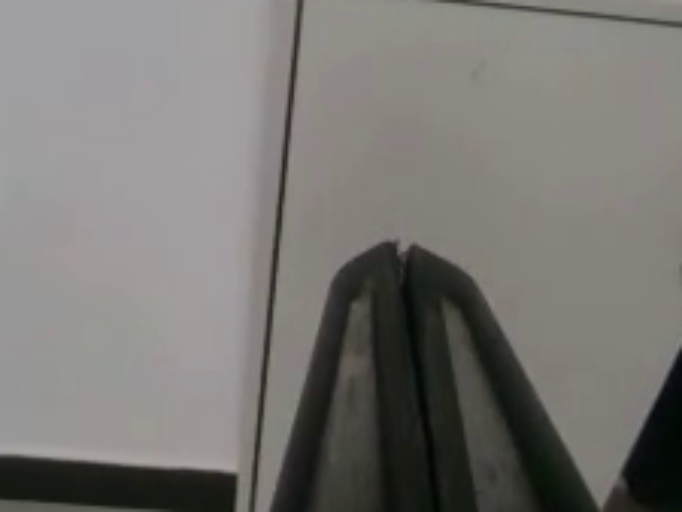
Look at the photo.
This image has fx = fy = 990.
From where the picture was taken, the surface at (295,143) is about 44.4 cm away.
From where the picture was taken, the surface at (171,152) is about 77.4 cm away.
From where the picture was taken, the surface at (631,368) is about 55.0 cm away.
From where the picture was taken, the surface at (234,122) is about 75.7 cm away.
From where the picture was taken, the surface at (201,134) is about 76.5 cm away.
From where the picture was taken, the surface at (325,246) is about 48.0 cm away.
